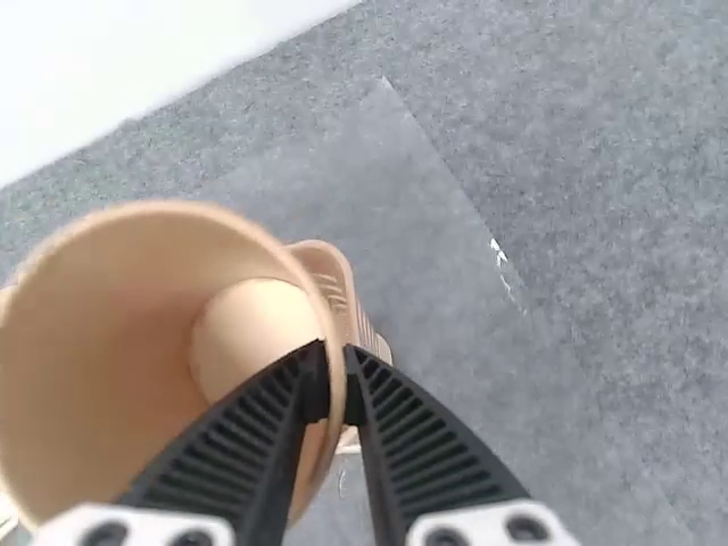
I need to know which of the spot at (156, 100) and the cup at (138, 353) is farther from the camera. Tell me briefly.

the spot at (156, 100)

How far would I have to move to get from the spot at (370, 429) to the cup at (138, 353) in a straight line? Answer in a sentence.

I get 10.3cm.

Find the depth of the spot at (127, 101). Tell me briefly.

Around 40.6cm.

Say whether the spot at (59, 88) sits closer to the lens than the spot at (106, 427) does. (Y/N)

N.

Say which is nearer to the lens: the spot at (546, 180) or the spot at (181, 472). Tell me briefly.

Closer: the spot at (181, 472)

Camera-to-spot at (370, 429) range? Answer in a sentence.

It's about 10.0cm away.

